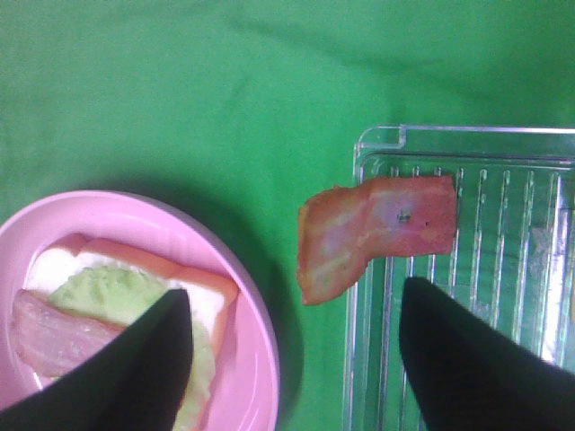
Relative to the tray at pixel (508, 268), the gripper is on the left.
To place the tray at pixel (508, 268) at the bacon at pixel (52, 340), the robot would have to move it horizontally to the left in the image.
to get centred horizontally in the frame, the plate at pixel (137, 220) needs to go right.
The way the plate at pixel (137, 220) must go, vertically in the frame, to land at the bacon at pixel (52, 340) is down.
